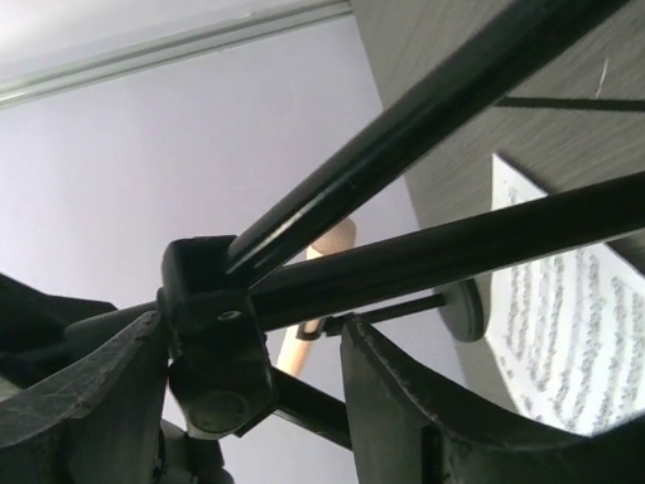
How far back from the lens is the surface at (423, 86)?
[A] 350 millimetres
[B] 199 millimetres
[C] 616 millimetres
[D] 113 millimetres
[D]

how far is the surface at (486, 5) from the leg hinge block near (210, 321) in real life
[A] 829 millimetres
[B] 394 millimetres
[B]

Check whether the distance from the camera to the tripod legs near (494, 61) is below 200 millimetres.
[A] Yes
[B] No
[A]

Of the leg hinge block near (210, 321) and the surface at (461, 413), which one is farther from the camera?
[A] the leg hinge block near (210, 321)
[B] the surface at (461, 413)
[A]

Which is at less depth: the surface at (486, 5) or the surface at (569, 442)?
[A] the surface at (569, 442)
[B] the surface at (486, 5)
[A]

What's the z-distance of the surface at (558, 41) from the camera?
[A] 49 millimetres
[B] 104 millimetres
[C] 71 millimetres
[B]

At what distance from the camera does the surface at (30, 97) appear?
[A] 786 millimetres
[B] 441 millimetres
[A]

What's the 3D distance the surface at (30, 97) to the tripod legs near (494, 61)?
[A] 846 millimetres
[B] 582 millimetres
[A]

